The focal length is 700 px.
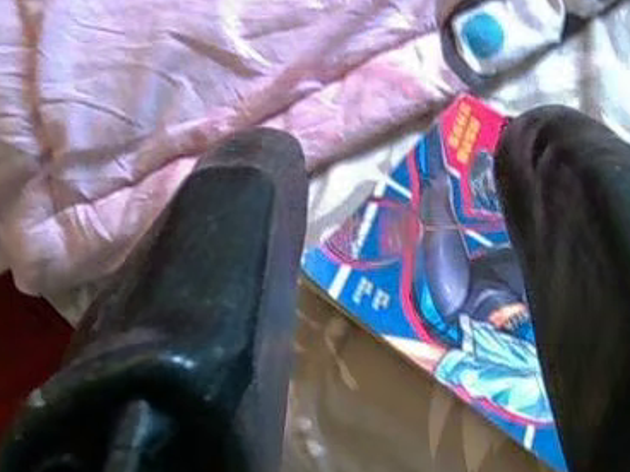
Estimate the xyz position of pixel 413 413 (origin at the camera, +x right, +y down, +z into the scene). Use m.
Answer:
(0.049, 0.089, 0.340)

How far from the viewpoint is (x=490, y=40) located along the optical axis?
1.337 feet

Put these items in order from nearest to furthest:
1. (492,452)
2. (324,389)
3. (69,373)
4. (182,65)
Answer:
(69,373)
(492,452)
(324,389)
(182,65)

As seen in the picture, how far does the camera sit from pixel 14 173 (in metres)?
0.415

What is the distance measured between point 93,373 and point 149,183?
0.358 metres

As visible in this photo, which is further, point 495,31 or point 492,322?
point 495,31

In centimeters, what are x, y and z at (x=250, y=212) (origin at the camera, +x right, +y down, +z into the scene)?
(-0.6, -0.2, 7.0)

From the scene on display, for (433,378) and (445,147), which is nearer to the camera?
(433,378)

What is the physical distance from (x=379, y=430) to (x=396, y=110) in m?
0.182

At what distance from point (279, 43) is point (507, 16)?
0.138 m

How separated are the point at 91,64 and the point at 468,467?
0.301 metres

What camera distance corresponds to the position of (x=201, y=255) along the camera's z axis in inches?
2.61

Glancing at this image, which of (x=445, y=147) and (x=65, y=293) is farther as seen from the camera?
(x=65, y=293)

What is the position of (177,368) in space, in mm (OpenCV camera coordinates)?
(-13, 12, 65)

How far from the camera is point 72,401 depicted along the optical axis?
0.066 meters

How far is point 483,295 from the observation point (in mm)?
343

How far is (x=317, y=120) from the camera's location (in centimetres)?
40.6

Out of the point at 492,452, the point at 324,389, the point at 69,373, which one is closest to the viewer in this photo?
the point at 69,373

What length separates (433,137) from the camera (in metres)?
0.394

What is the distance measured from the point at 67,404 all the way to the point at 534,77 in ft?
1.287

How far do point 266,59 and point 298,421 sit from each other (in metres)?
0.211

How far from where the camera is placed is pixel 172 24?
41.6 cm

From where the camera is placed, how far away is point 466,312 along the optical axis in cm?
34.0
